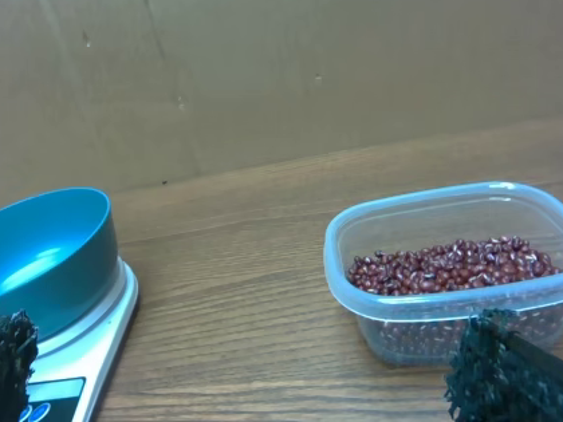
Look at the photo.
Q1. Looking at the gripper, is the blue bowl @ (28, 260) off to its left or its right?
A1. Pretty sure it's left.

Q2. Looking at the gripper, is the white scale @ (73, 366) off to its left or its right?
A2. Pretty sure it's left.

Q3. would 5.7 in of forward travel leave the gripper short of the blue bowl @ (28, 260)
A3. Yes

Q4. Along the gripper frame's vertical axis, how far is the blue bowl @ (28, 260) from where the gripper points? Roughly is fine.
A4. Move the gripper 18 cm down.

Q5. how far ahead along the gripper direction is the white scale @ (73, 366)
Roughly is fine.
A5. I'd say 17 cm.

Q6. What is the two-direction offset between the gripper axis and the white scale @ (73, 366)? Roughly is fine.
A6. It's 13 cm left and 19 cm down.

